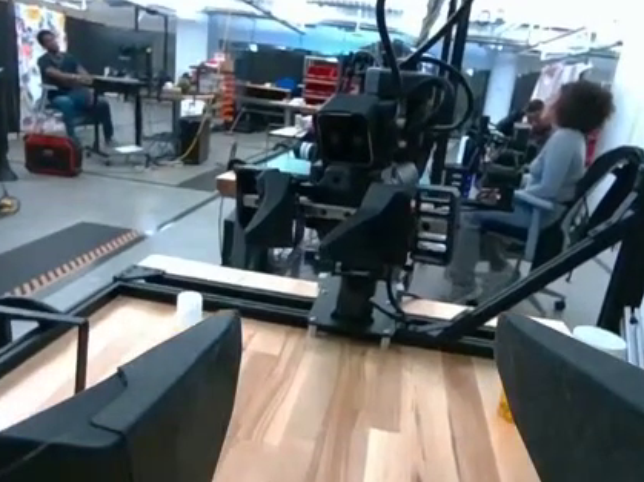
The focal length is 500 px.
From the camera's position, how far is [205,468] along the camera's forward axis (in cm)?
8.4

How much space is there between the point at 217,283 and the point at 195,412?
2.516 ft

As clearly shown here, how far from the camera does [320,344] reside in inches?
27.81

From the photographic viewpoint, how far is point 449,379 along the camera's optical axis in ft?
2.144

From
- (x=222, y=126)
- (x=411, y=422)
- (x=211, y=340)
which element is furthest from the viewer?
(x=222, y=126)

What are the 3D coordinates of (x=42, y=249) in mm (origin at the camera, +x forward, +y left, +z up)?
(2971, 1657, -51)

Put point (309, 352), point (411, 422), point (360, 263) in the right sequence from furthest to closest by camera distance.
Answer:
point (309, 352)
point (411, 422)
point (360, 263)

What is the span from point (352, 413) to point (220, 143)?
5.204 meters

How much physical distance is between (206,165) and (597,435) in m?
5.657

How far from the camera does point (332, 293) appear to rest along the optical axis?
0.811m

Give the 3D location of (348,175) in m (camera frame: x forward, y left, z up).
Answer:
(0.412, -0.022, 0.054)

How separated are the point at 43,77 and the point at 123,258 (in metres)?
2.874

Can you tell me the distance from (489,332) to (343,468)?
367 millimetres

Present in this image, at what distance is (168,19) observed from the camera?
5020 mm

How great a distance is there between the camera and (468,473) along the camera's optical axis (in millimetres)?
489

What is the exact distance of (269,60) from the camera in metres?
5.023

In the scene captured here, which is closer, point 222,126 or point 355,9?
point 355,9

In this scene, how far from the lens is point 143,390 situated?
6.9 cm

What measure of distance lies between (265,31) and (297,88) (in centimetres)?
62.9

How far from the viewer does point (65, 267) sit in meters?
2.740

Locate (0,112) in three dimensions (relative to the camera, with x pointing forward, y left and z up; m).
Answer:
(3.876, 2.474, 0.988)

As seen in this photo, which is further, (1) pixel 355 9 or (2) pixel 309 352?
(1) pixel 355 9

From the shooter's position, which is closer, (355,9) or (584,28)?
(584,28)
